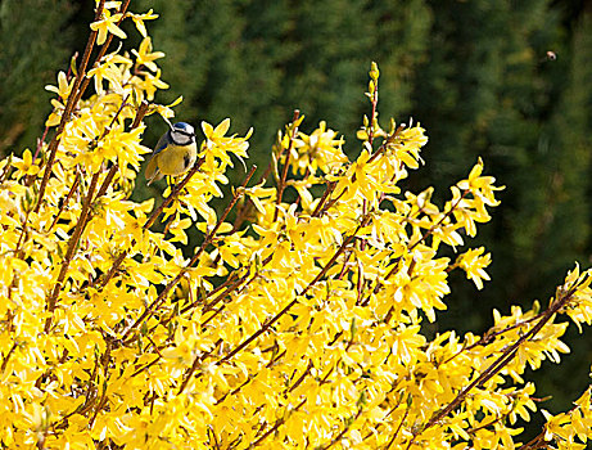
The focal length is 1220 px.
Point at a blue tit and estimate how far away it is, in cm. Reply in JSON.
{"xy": [172, 153], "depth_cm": 158.3}
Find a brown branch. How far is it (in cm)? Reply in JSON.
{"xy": [193, 260], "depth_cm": 160.6}
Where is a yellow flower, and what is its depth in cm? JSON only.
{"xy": [107, 26], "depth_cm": 149.8}
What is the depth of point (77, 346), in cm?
157.0
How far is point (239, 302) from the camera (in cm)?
153.3
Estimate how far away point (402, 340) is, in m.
1.57
